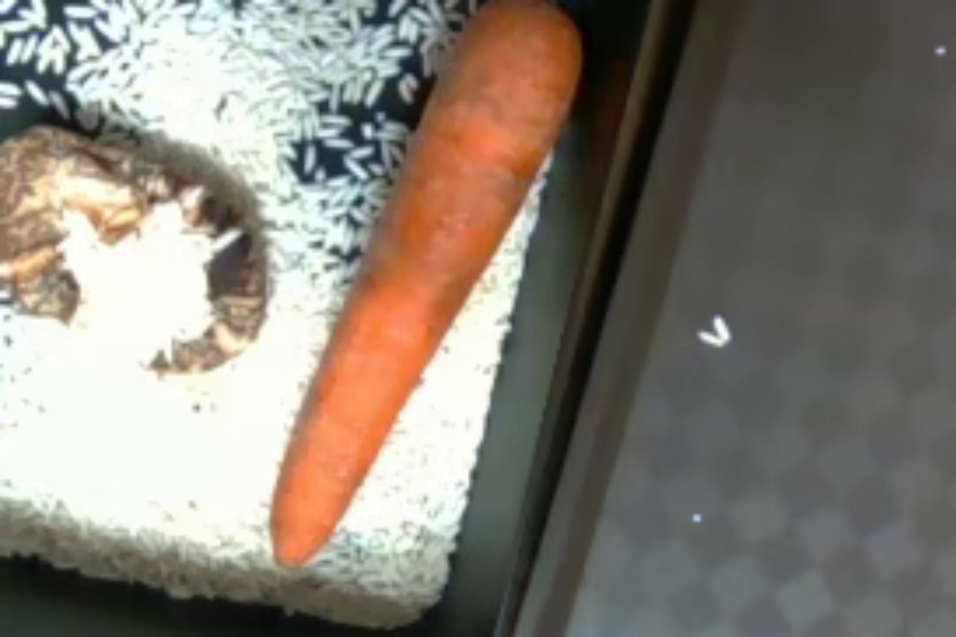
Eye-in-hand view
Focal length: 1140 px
What does the carrot at pixel 506,85 measure across in m? -> 0.023 m
Roughly how long would you say the carrot at pixel 506,85 is in m? -> 0.130 m
How far is the carrot at pixel 506,85 from me, looking through this camera in m? -> 0.231 m
